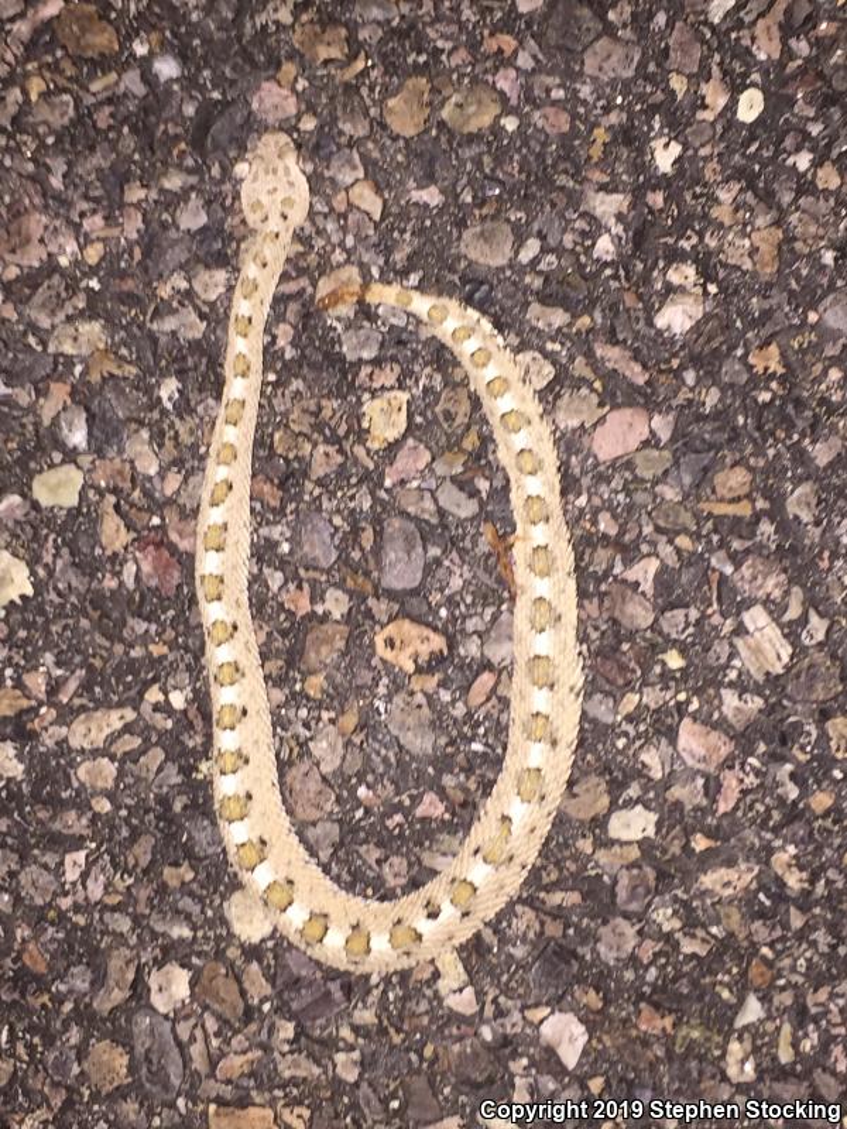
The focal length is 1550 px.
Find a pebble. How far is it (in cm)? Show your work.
Position in the image: (157, 1056)
Opposite edges: (146, 1009), (167, 1101)
Span in pixels = √((167 − 146)² + (1101 − 1009)²) = 94 px
True span ≈ 1.7 cm
Depth = focal length × true span ÷ span in pixels = 1550 × 1.7 ÷ 94 = 28.0 cm
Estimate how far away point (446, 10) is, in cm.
29.0
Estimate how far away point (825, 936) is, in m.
0.272
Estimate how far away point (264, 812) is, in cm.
28.2
